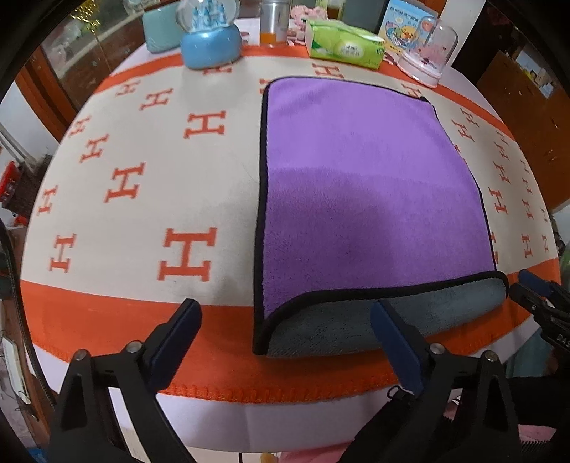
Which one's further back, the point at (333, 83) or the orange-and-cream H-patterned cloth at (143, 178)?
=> the point at (333, 83)
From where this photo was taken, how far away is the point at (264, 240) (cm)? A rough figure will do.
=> 17 centimeters
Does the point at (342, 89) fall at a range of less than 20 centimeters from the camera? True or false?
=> false
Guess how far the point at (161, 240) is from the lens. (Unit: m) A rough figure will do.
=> 0.17 meters
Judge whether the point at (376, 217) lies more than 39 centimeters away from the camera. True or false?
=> false
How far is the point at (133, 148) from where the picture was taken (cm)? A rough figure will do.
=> 20 centimeters
